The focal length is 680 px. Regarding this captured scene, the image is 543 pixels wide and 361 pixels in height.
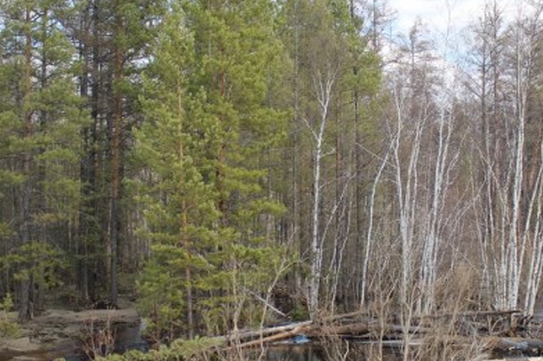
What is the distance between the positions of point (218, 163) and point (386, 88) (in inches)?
577

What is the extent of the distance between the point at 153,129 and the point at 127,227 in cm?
2051

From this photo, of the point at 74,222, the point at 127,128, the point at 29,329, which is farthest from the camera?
the point at 74,222

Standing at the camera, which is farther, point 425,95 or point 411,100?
point 411,100

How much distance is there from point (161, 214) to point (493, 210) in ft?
47.8

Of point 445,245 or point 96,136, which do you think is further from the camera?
point 96,136

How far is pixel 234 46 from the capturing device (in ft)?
60.9

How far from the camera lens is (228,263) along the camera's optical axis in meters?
18.0

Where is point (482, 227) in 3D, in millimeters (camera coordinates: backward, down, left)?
(-27169, 1902, -8635)

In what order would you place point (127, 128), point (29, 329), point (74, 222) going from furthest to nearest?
point (74, 222) > point (127, 128) > point (29, 329)

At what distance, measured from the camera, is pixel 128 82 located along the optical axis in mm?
24171

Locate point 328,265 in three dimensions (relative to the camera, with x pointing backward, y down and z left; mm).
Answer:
(-27564, 3489, -2334)

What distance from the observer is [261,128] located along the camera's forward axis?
63.8 feet

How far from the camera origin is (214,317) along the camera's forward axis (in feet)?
57.4

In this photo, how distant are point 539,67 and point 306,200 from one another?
33.6ft

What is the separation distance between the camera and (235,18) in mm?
18889

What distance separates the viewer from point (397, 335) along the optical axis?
18.6 meters

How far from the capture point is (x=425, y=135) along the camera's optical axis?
95.0 ft

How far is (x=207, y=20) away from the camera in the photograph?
1858 cm

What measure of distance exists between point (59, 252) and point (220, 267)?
7.31 metres

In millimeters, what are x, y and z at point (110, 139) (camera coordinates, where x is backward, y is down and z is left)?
(-27655, -1624, 6377)

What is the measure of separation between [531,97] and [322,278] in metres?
11.0

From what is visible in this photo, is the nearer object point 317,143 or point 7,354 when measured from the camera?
point 7,354
